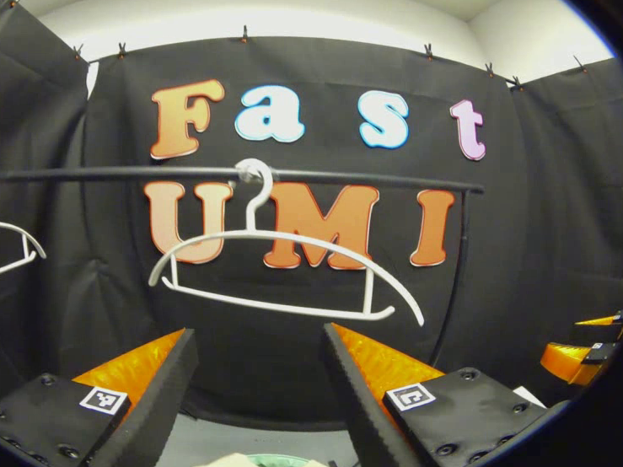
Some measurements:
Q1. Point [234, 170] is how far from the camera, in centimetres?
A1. 32.2

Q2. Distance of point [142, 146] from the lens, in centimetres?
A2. 85.2

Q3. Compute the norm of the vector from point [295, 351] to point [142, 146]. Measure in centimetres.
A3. 113.6

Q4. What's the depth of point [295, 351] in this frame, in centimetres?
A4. 101.9

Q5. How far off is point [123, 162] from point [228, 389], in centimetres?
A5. 126.9

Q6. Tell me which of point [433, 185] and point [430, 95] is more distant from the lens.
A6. point [430, 95]

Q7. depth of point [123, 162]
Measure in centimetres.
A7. 87.2

